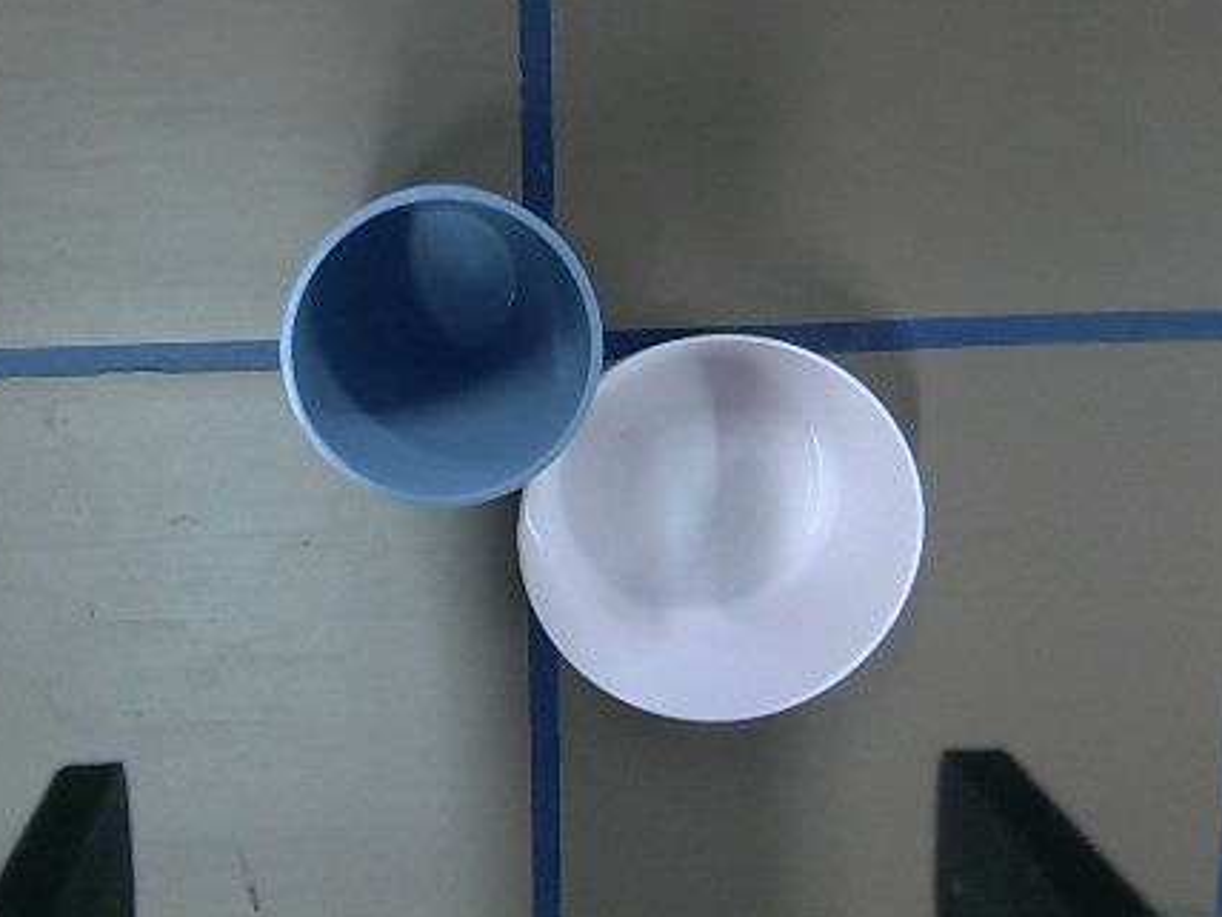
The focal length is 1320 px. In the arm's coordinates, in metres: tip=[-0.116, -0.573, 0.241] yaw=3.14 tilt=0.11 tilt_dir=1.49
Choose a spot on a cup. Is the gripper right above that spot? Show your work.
Cup: pixel (443, 335)
Where the gripper would land: (470, 334)
Error right in the picture ≈ -0.008 m
Error up in the picture ≈ 0.000 m
Picture right, in the arm's axes = (cos(yaw), sin(yaw)) = (cos(3.14), sin(3.14)) = (-1.000, 0.002)
Picture up, in the arm's axes = (-sin(yaw), cos(yaw)) = (-0.002, -1.000)
Move = error right · picture right + error up · picture up = -0.008 · (-1.000, 0.002) + 0.000 · (-0.002, -1.000) = (0.008, 0.000) m
Goal = tip + move = (-0.116, -0.573) + (0.008, 0.000) = (-0.108, -0.573) m
Length of the move = √(0.008² + 0.000²) = 0.008 m
Lined up (within 0.02 m)? 0.008 < 0.02, so yes
